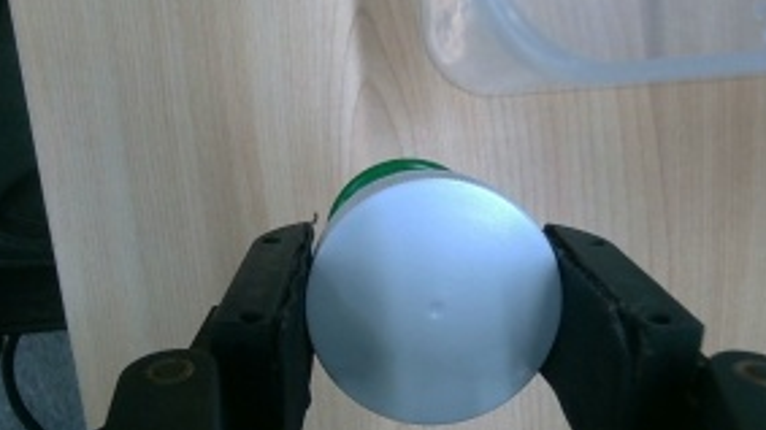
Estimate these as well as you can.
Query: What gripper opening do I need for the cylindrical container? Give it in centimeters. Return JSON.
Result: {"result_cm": 3.7}
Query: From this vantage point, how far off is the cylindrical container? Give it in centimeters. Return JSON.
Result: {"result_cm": 8.4}
